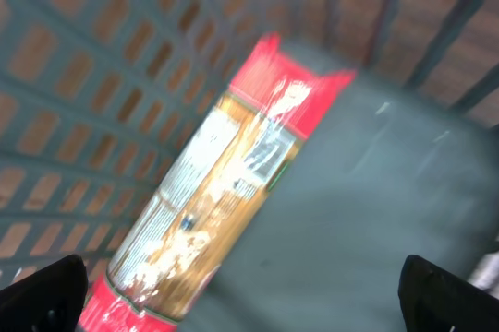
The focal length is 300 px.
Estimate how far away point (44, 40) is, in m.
0.139
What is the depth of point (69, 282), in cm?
8.7
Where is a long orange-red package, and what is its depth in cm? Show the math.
Position in the image: (266, 114)
Edge pixels: (172, 168), (248, 222)
Apparent size = sqrt((248 - 172)^2 + (222 - 168)^2) = 93 px
Actual size ≈ 7.5 cm
Depth = focal length * actual size / apparent size = 300 * 7.5 / 93 = 24.2 cm
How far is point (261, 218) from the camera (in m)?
0.257
